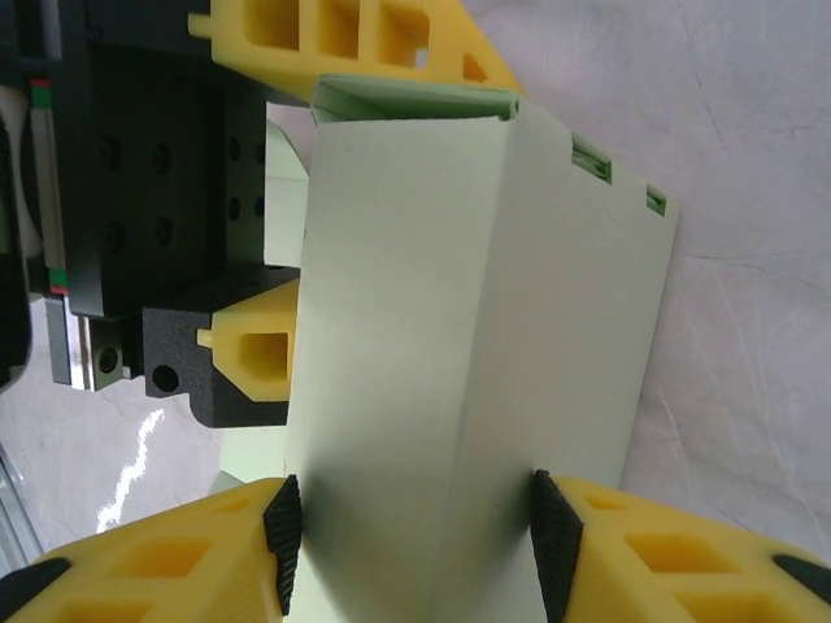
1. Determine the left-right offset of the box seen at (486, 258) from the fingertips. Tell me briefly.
About 1.0 cm right, I think.
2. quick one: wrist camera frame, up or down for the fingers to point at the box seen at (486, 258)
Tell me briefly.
Nudge it up.
